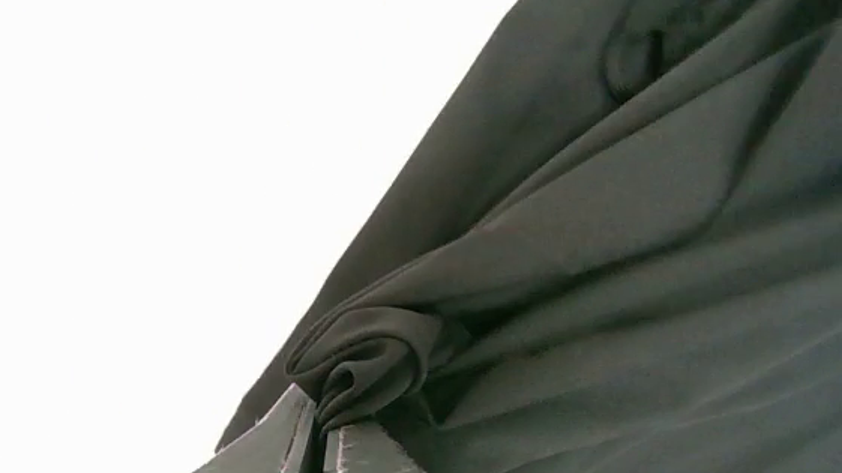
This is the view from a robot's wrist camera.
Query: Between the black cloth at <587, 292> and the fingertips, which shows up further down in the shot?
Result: the fingertips
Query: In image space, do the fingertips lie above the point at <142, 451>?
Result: yes
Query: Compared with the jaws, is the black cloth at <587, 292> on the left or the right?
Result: right
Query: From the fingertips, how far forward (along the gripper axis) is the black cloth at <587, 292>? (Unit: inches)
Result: 1.1 in
